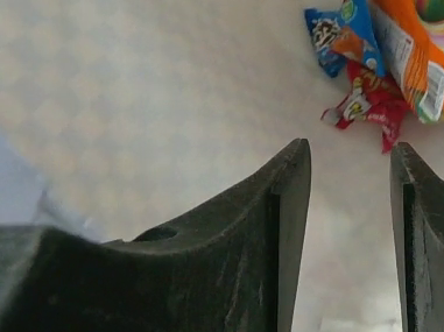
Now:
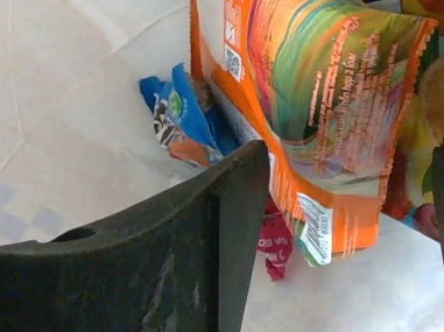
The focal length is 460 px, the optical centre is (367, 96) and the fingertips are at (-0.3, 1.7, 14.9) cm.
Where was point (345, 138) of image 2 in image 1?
out of view
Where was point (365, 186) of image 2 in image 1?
out of view
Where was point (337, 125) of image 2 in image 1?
out of view
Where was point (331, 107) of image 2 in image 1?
out of view
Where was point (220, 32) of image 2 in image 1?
out of view
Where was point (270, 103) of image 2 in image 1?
[424, 0]
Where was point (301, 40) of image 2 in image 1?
out of view
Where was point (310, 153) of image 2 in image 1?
out of view
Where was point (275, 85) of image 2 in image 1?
out of view
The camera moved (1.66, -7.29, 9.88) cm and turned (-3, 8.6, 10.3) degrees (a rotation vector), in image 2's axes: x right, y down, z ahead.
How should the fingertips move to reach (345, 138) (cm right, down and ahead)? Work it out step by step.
Match in image 1: out of view, so can't triangulate
Depth ≈ 13.9 cm
Right of the camera = (x − centre x) × depth / focal length = (345 − 367) × 13.9 / 460 = -0.7 cm
Down from the camera = (y − centre y) × depth / focal length = (138 − 96) × 13.9 / 460 = 1.3 cm
Offset = (right, down, depth) − fingertips = (-0.7, 1.3, 13.9) − (-0.3, 1.7, 14.9) = (-0.4, -0.4, -1.0) cm
Is that point where the fingertips would close? maybe
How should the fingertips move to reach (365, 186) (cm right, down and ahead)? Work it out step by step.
Match in image 1: out of view, so can't triangulate
Depth ≈ 15.0 cm
Right of the camera = (x − centre x) × depth / focal length = (365 − 367) × 15.0 / 460 = -0.1 cm
Down from the camera = (y − centre y) × depth / focal length = (186 − 96) × 15.0 / 460 = 2.9 cm
Offset = (right, down, depth) − fingertips = (-0.1, 2.9, 15.0) − (-0.3, 1.7, 14.9) = (0.2, 1.2, 0.1) cm
Is that point where the fingertips would close? yes
